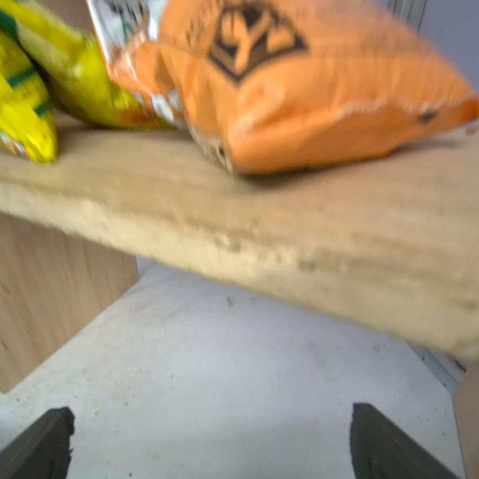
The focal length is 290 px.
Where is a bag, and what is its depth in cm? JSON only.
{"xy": [296, 84], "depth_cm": 7.7}
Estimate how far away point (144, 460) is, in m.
0.23
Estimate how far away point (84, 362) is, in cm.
31.5
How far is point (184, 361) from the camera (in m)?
0.31
